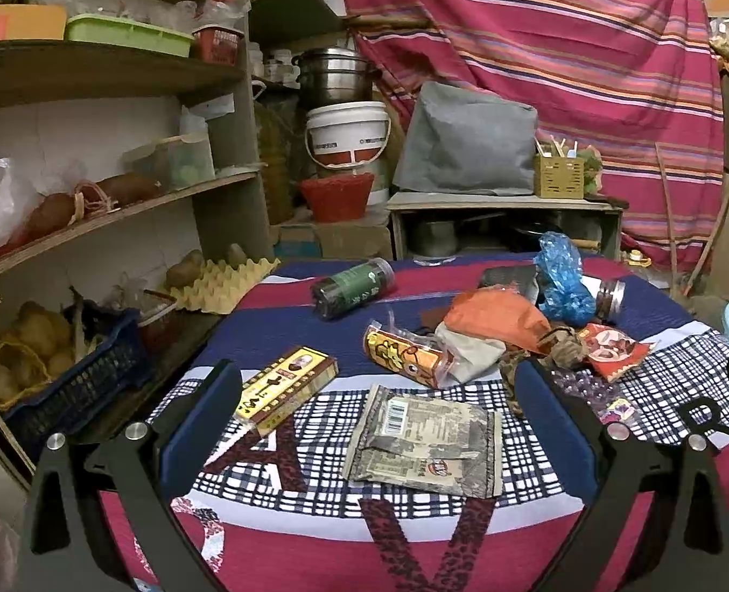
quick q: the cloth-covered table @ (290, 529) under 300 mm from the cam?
yes
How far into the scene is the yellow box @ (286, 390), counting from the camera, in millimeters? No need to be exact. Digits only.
316
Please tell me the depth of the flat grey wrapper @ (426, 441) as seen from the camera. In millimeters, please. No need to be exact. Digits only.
258
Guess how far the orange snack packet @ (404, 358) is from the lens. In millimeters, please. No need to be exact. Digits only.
335
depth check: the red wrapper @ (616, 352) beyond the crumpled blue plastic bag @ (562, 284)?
no
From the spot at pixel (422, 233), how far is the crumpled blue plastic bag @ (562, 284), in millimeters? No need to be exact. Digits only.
715
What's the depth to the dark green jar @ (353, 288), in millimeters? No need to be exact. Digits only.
486
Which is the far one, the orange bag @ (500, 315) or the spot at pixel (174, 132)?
spot at pixel (174, 132)
